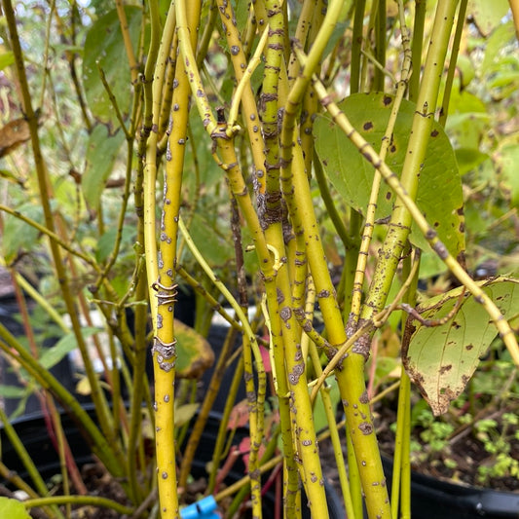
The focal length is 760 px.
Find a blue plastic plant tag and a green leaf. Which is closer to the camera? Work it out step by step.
Blue plastic plant tag: pixel (201, 509), depth ≈ 38.2 cm
Green leaf: pixel (361, 171), depth ≈ 30.2 cm
Depths: 30.2 < 38.2
Answer: green leaf
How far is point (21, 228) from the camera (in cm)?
51.8
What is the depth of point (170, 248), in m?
0.27
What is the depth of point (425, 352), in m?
0.28
